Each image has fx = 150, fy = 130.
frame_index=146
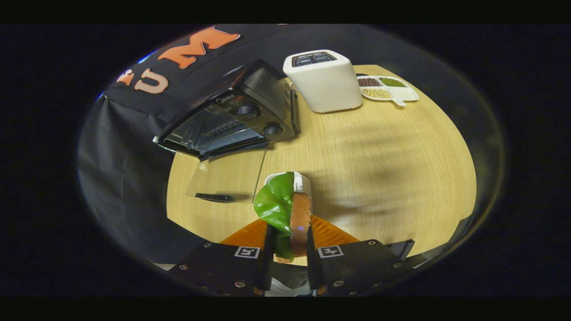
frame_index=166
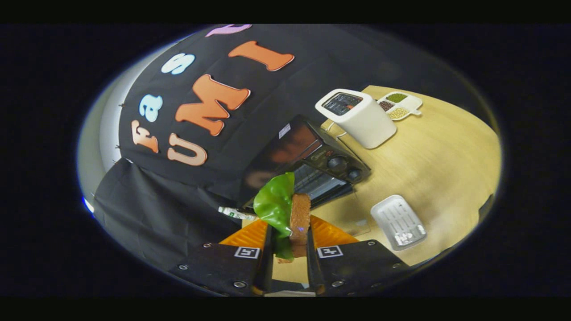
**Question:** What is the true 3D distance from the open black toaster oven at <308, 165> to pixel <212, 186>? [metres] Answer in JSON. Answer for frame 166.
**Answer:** {"value_m": 1.007}

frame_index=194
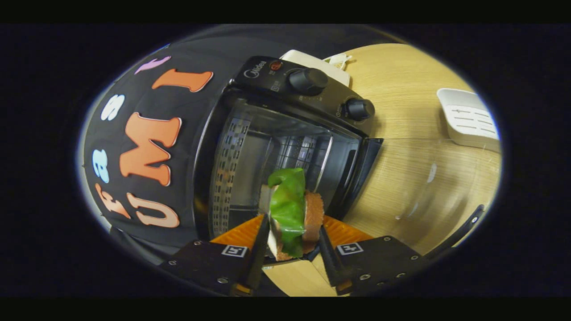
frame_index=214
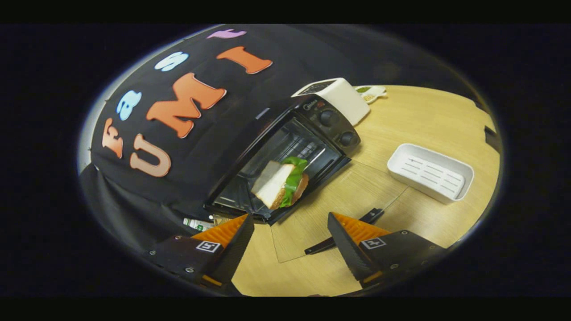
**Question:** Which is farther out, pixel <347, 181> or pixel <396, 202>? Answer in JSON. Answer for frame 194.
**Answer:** {"value": "pixel <347, 181>"}

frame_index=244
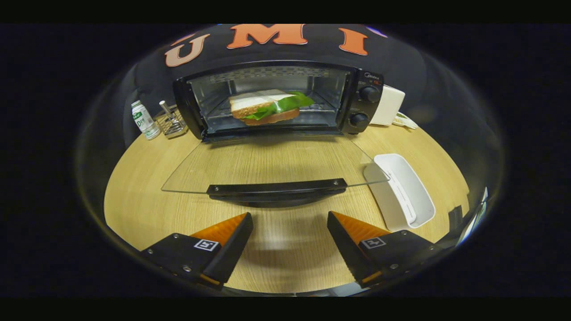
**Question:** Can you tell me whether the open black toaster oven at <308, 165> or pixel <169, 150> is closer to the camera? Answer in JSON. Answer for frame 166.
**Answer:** {"value": "open black toaster oven at <308, 165>"}

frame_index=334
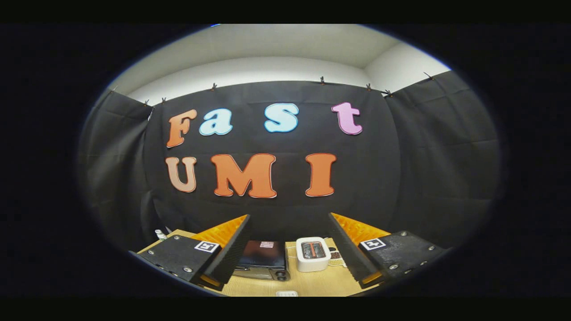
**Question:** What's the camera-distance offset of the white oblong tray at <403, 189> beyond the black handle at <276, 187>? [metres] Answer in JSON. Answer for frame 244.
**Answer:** {"value_m": 0.040}

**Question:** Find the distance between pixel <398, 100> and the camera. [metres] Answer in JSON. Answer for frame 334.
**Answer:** {"value_m": 0.725}

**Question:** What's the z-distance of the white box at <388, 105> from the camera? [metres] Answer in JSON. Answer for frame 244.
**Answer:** {"value_m": 0.281}

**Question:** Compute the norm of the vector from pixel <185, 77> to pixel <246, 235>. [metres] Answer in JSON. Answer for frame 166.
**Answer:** {"value_m": 0.821}

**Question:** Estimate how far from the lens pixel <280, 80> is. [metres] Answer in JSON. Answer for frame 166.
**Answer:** {"value_m": 0.550}

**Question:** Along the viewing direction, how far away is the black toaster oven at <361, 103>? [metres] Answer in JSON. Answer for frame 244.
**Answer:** {"value_m": 0.216}

